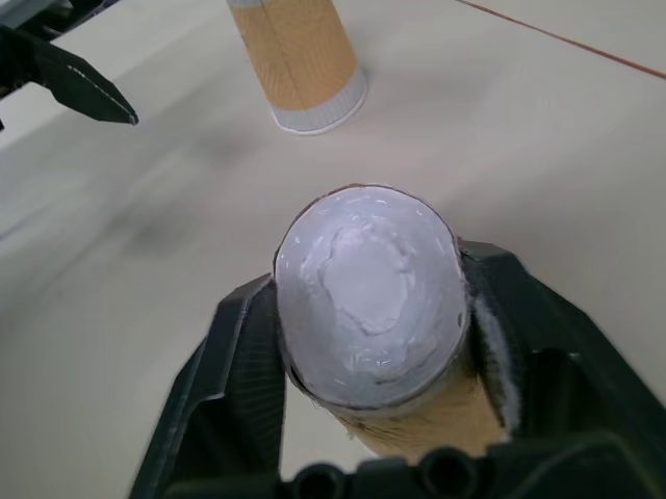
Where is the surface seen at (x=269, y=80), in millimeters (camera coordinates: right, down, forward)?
(-35, -100, 242)

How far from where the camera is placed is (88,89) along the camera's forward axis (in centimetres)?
18.8

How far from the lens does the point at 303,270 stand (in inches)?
3.77

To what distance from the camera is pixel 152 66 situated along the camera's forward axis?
0.352m

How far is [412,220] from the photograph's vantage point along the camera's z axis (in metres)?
0.092

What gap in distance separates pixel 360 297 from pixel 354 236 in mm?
15

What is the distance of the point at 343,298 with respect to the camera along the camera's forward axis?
89mm

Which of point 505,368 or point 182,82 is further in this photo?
point 182,82

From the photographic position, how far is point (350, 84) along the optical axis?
0.808ft

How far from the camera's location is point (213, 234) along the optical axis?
0.743 feet

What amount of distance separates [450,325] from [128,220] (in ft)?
0.743

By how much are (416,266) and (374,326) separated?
0.016m

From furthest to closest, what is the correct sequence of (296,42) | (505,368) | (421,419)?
1. (296,42)
2. (421,419)
3. (505,368)

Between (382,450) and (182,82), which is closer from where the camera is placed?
(382,450)

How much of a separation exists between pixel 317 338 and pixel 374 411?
0.74 inches

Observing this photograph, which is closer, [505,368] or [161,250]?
[505,368]

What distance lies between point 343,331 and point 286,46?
18.9 cm

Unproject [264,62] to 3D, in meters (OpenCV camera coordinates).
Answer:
(-0.036, -0.107, 0.233)

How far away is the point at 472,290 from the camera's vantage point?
0.260 feet

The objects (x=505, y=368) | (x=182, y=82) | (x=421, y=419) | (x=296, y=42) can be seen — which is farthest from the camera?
(x=182, y=82)

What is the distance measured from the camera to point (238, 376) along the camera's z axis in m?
0.066

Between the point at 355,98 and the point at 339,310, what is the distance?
7.72 inches

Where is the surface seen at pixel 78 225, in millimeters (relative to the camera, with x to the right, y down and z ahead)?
(-157, -15, 257)
